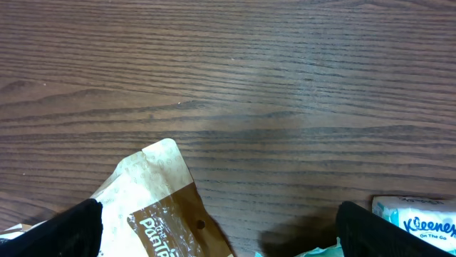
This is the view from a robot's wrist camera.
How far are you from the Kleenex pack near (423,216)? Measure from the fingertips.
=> 13.4 centimetres
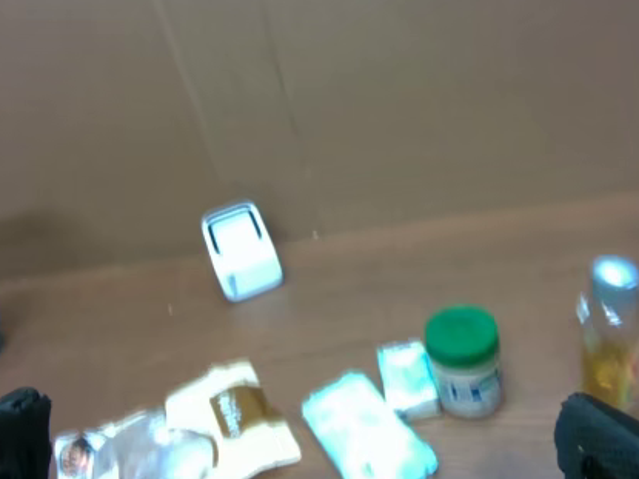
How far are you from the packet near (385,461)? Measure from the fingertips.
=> 37.7 centimetres
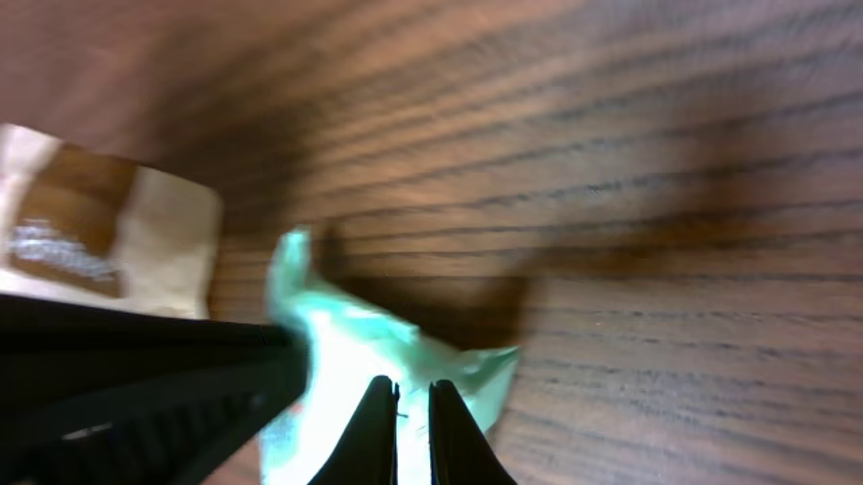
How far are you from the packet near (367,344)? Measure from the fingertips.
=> 4.0 centimetres
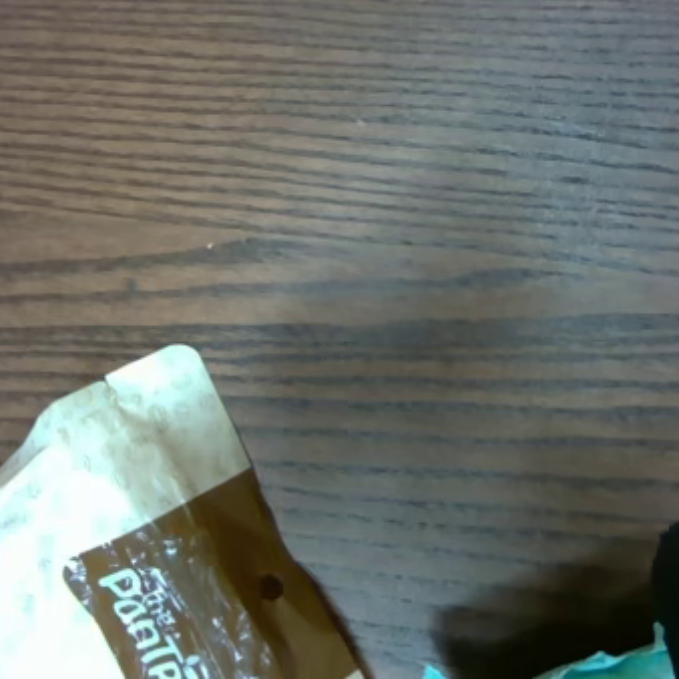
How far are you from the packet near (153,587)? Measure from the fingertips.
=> 11.2 centimetres
